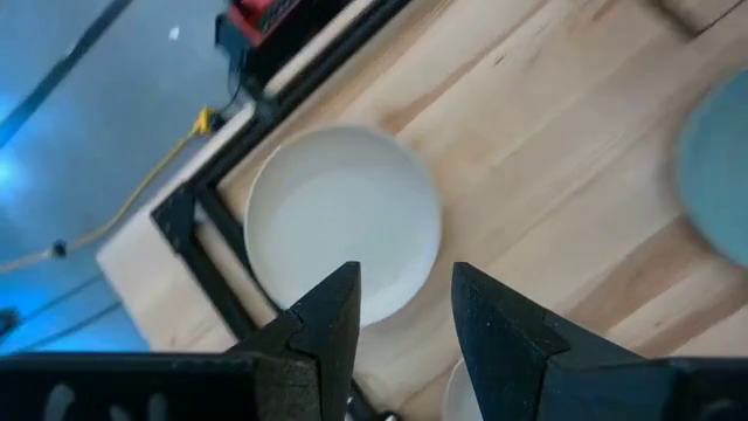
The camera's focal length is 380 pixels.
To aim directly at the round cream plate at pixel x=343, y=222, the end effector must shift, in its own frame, down.
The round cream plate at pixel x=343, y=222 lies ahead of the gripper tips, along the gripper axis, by 273 millimeters.
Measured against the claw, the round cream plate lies left.
